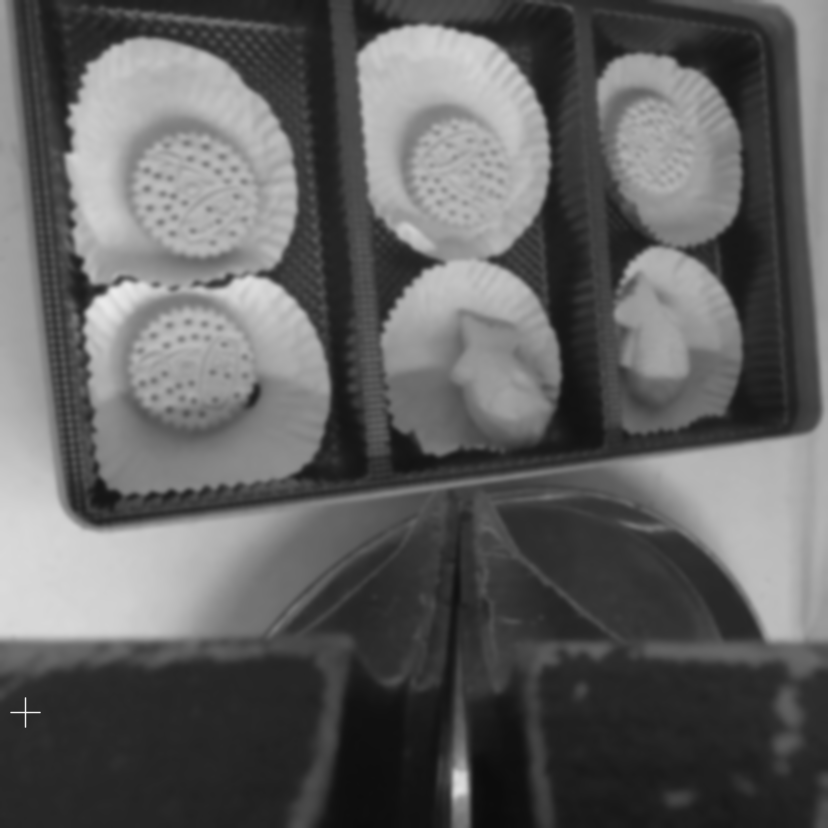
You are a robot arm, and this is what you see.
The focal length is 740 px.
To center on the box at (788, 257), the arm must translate right.
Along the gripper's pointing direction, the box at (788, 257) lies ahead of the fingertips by 19.9 centimetres.
